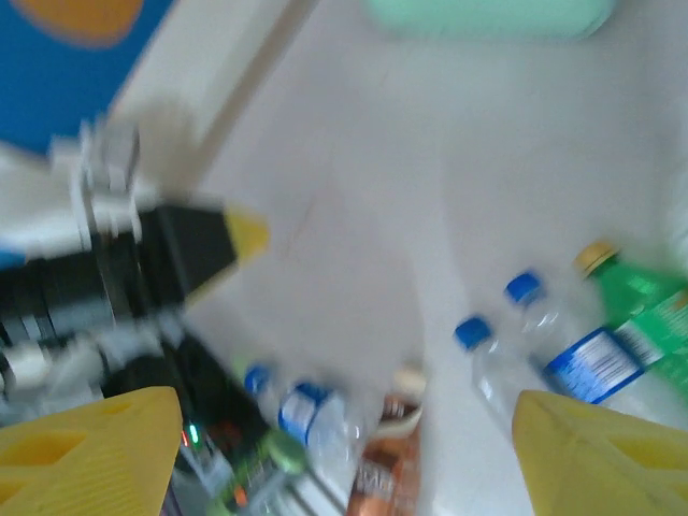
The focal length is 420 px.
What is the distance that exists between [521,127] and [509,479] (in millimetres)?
335

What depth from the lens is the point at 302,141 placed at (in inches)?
21.98

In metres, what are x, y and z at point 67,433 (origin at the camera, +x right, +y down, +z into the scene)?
(-0.047, 0.030, 0.071)

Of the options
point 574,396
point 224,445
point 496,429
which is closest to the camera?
point 574,396

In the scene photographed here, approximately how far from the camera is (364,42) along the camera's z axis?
0.549 m

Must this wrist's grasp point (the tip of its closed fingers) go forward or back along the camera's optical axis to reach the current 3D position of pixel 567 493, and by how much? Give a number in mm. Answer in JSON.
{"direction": "back", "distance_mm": 20}

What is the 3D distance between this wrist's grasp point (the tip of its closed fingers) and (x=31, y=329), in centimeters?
21.7

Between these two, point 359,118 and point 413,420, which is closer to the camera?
point 413,420

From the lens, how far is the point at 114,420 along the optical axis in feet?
0.242

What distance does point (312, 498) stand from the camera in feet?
1.445

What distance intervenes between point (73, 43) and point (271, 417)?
49.2cm

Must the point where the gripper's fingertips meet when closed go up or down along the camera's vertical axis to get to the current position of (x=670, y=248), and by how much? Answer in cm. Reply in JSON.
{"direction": "up", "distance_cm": 4.1}

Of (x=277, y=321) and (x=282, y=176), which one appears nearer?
(x=277, y=321)

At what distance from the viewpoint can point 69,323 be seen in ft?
0.767

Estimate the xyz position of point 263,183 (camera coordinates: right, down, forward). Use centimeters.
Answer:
(-10.6, -10.1, 57.2)

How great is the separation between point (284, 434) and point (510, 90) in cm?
43.6

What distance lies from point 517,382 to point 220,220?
294 millimetres

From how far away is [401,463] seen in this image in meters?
0.361

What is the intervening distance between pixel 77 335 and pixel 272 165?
0.377m

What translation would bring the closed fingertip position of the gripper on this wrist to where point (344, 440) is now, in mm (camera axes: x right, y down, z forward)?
(1, 155, 342)

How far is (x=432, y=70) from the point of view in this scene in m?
0.492

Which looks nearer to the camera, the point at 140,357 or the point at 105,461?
the point at 105,461

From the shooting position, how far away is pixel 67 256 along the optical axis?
0.236 m

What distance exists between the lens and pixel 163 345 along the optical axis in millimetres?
571

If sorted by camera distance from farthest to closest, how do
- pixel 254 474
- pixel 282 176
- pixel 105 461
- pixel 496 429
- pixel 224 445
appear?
pixel 282 176 > pixel 224 445 > pixel 254 474 > pixel 496 429 > pixel 105 461

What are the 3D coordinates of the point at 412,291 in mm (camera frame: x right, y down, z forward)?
(73, 35, 441)

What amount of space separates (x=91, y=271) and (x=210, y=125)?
50.1cm
